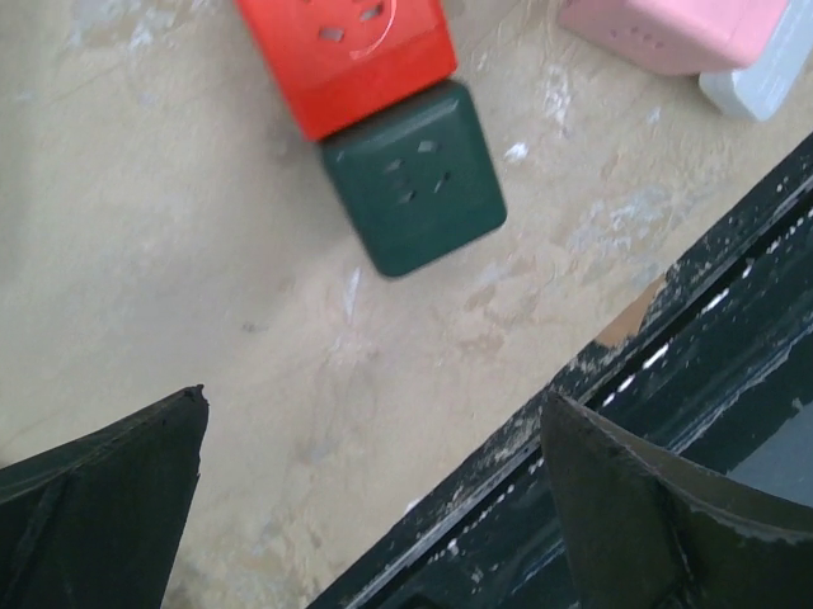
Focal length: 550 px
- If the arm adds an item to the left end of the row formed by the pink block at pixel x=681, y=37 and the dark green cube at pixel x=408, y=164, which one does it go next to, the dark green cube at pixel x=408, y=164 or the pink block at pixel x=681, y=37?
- The dark green cube.
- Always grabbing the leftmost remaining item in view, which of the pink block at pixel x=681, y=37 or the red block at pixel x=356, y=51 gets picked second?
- The pink block.
